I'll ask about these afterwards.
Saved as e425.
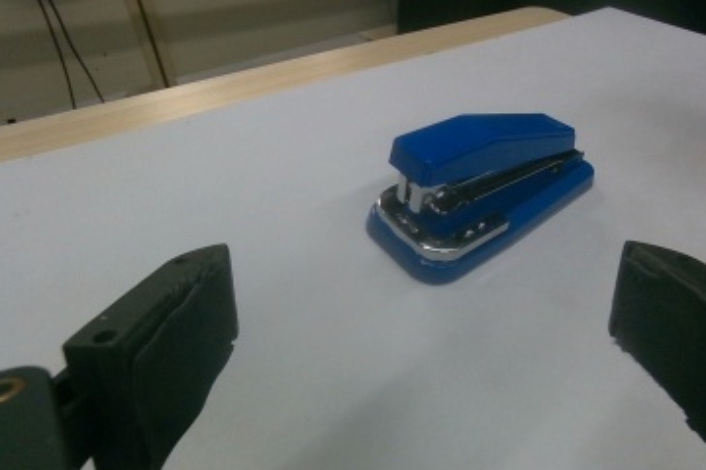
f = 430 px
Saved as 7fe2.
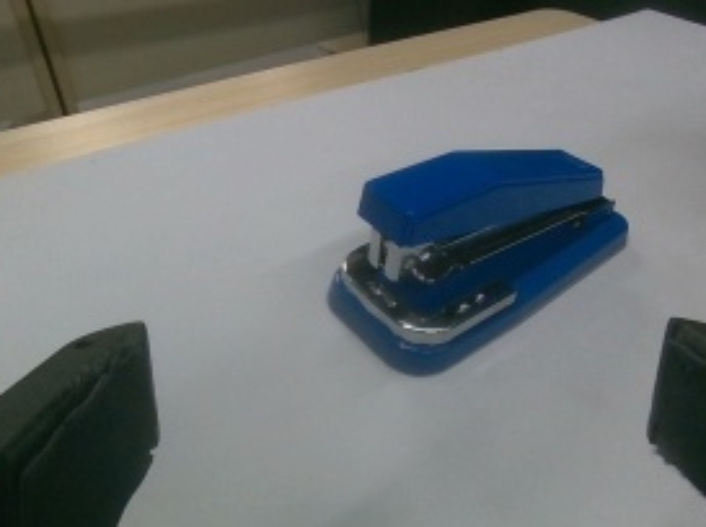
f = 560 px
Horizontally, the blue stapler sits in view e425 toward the right.
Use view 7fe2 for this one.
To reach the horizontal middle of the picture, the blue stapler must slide left.
